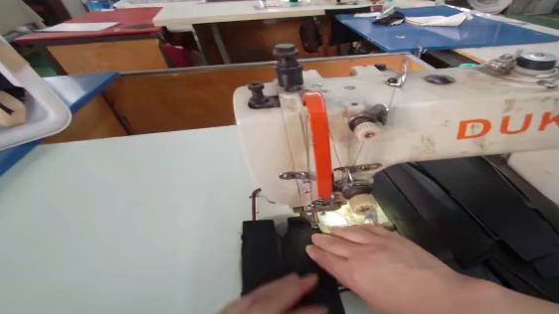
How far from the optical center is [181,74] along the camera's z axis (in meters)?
1.026

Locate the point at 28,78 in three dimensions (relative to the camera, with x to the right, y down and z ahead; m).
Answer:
(-0.352, -0.156, 0.545)

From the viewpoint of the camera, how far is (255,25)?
2.204m

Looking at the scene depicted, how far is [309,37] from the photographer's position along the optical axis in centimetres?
171.2

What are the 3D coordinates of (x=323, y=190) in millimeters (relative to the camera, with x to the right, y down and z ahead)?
(30, 28, 205)

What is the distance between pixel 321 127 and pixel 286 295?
0.601 ft

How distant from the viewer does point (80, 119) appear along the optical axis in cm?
99.8

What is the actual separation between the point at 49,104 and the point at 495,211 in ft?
2.165

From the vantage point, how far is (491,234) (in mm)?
286

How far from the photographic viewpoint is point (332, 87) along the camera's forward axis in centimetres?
21.9

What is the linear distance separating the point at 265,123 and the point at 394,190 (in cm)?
24.7

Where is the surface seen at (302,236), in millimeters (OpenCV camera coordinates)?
(28, 110, 349)

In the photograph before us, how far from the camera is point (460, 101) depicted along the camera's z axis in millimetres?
193

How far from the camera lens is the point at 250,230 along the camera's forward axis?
357 mm

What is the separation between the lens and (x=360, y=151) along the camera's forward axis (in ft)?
0.710
